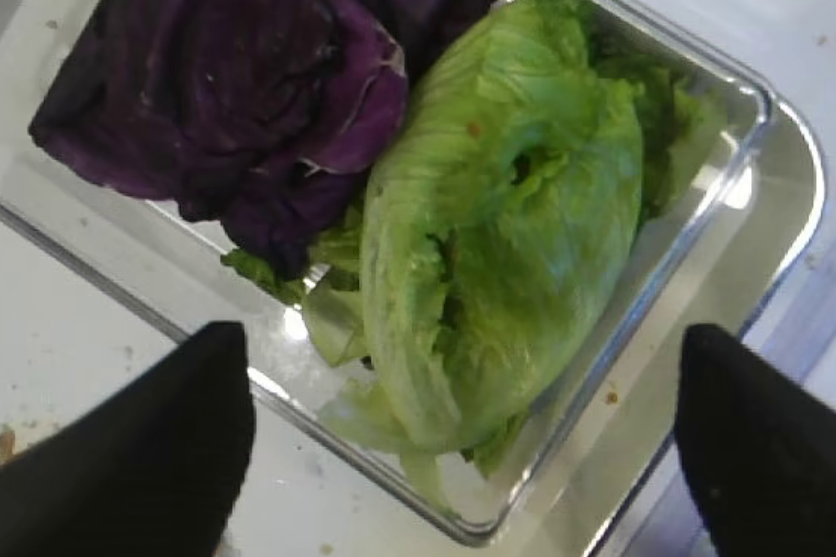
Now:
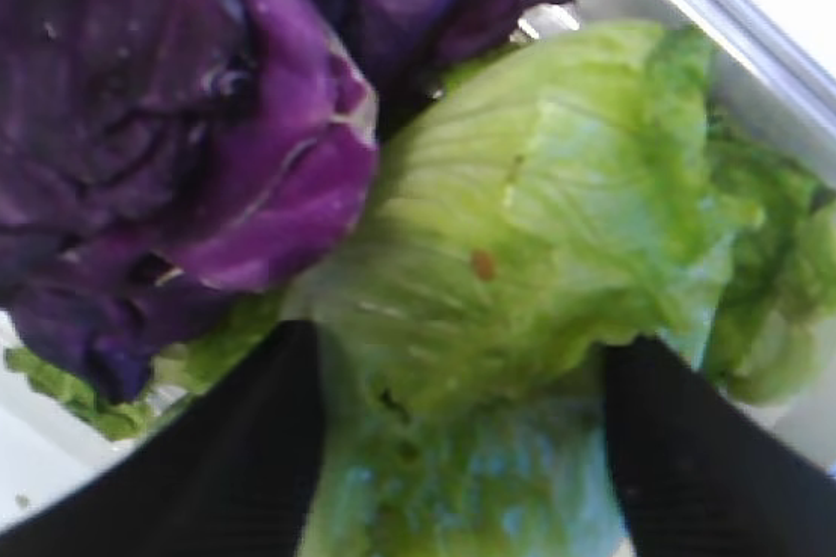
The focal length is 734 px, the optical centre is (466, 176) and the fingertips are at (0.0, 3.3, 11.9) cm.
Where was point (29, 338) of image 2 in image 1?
[236, 239]
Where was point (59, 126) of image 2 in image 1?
[249, 93]
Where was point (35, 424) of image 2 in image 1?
[242, 307]
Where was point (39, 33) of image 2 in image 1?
[235, 47]
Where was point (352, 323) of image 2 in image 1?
[407, 189]
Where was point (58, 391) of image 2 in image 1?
[253, 276]
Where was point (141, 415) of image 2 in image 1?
[301, 290]
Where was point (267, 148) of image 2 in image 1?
[352, 86]
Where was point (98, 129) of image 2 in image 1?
[269, 89]
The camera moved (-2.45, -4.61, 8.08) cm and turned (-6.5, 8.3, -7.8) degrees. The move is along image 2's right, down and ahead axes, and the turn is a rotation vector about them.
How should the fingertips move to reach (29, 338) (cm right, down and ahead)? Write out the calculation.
Match in image 1: (236, 239)
Lens distortion: small
Corrected for the turn = (236, 239) rotated by (6.5, -8.3, 7.8) degrees = (112, 116)
Disparity in y = 116 − 338 = -222 px
Pixels from centre = 116 − 176 = -60 px
Depth = (focal length × move down − pixels from centre × move ahead) ÷ disparity = (734 × (-4.61) − (-60) × 8.08) ÷ (-222) = (-3383.74 − (-484.8)) ÷ (-222) = -2898.94 ÷ (-222) = 13.1 cm
Right of the camera = (x − centre x) × depth ÷ focal length = (29 − 466) × 13.1 ÷ 734 = -7.8 cm
Down from the camera = (y − centre y) × depth ÷ focal length = (338 − 176) × 13.1 ÷ 734 = 2.9 cm
From the fingertips = (right, down, depth) − fingertips = (-7.8, 2.9, 13.1) − (0.0, 3.3, 11.9) = (-7.8, -0.4, 1.2) cm
Between the fingers? no
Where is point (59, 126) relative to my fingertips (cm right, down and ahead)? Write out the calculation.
Match in image 1: (249, 93)
Lens distortion: small
Corrected for the turn = (249, 93) rotated by (6.5, -8.3, 7.8) degrees = (142, -39)
Disparity in y = -39 − 126 = -165 px
Pixels from centre = -39 − 176 = -215 px
Depth = (focal length × move down − pixels from centre × move ahead) ÷ disparity = (734 × (-4.61) − (-215) × 8.08) ÷ (-165) = (-3383.74 − (-1737.2)) ÷ (-165) = -1646.54 ÷ (-165) = 10.0 cm
Right of the camera = (x − centre x) × depth ÷ focal length = (59 − 466) × 10.0 ÷ 734 = -5.5 cm
Down from the camera = (y − centre y) × depth ÷ focal length = (126 − 176) × 10.0 ÷ 734 = -0.7 cm
From the fingertips = (right, down, depth) − fingertips = (-5.5, -0.7, 10.0) − (0.0, 3.3, 11.9) = (-5.5, -4.0, -1.9) cm
Between the fingers? no
